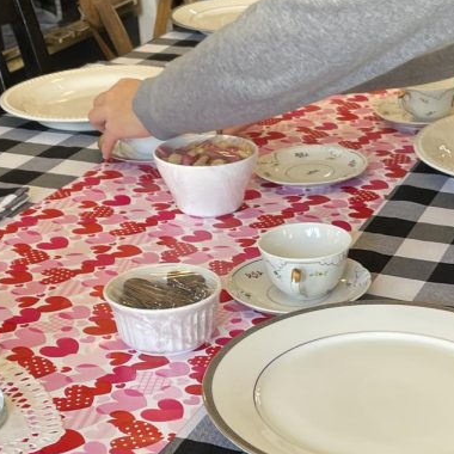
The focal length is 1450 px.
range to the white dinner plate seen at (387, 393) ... 112.1 centimetres
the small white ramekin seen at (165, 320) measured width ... 8.5 centimetres
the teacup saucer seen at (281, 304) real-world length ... 12.6 centimetres
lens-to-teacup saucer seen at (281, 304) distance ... 125.1 centimetres
